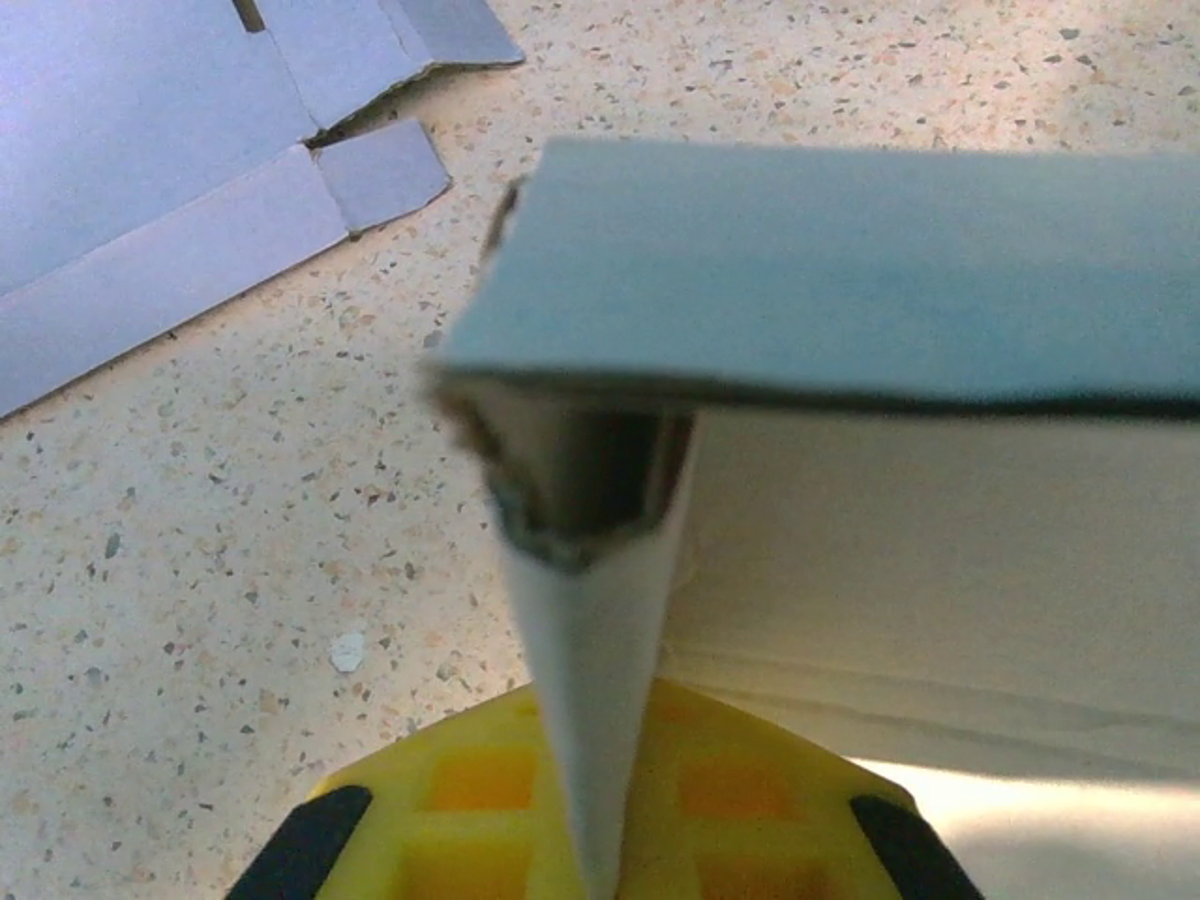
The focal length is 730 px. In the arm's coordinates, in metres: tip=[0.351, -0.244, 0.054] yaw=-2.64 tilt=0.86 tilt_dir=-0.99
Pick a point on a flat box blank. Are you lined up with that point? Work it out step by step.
Flat box blank: at (149, 167)
Spot straight below the gripper: (634, 726)
Offset right in the image ≈ -0.123 m
Offset up in the image ≈ 0.132 m
Image right, in the arm's axes = (cos(yaw), sin(yaw)) = (cos(-2.64), sin(-2.64)) = (-0.877, -0.481)
Image up, in the arm's axes = (-sin(yaw), cos(yaw)) = (0.481, -0.877)
Move = offset right * image right + offset up * image up = -0.123 * (-0.877, -0.481) + 0.132 * (0.481, -0.877) = (0.171, -0.057) m
New position = tip + move = (0.351, -0.244) + (0.171, -0.057) = (0.522, -0.301) m
Distance to move = sqrt(0.171^2 + (-0.057)^2) = 0.180 m
Lined up (within 0.02 m)? 0.180 >= 0.02, so no
